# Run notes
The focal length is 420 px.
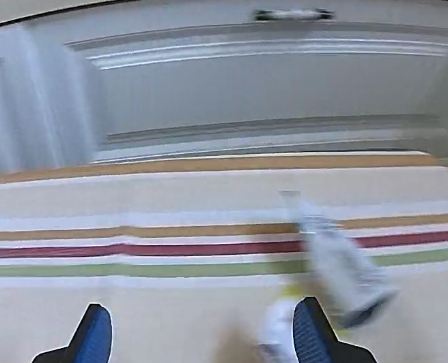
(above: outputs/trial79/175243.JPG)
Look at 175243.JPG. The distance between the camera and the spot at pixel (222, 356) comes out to 20.4 centimeters.
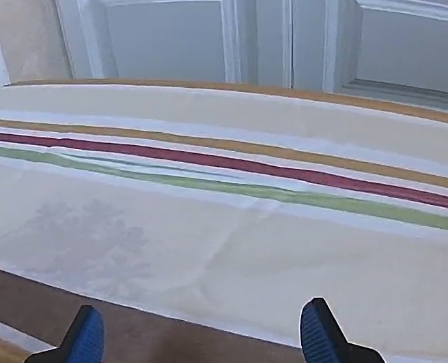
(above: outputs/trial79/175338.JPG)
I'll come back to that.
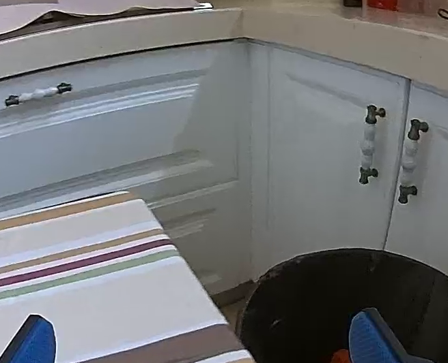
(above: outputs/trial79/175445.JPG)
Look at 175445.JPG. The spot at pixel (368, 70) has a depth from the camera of 54.8 centimeters.
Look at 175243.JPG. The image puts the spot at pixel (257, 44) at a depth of 59.9 centimeters.
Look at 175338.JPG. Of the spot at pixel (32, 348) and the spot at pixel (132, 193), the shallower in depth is the spot at pixel (32, 348).
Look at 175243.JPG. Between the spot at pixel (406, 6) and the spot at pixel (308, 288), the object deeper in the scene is the spot at pixel (406, 6).
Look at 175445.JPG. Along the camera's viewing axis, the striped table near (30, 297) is 31.4 centimeters out.
